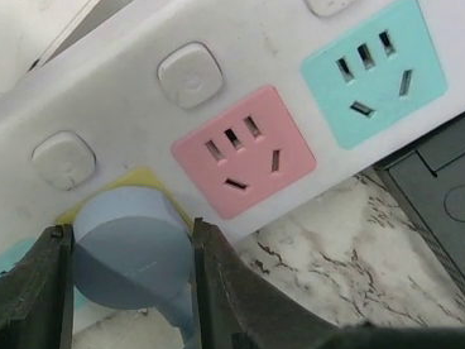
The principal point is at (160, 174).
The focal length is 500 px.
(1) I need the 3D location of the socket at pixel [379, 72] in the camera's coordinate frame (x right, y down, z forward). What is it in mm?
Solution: (60, -28, 135)
